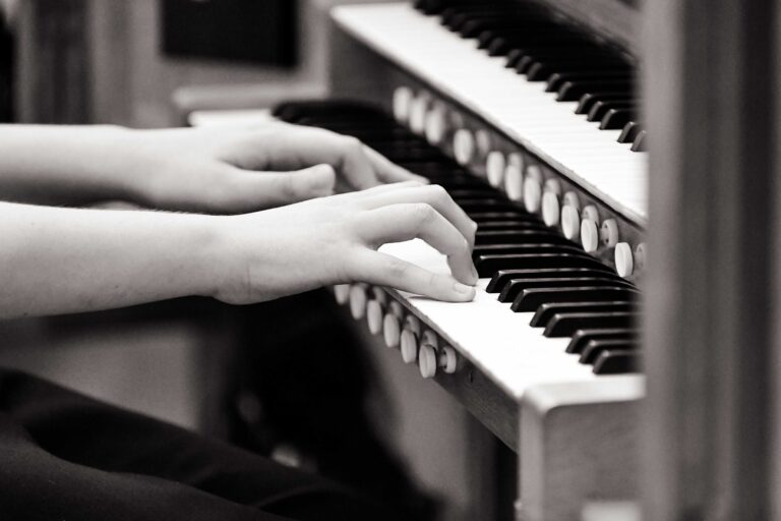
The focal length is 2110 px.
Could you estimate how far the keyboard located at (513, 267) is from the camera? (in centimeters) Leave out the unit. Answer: 132.5
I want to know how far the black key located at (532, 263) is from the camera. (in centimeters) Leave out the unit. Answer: 132.9
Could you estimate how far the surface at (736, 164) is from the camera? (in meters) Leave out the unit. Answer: 0.986
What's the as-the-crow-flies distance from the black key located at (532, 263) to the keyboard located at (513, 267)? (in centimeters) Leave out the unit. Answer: 1.3
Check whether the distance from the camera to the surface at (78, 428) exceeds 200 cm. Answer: no
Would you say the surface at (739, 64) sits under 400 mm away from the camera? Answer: no
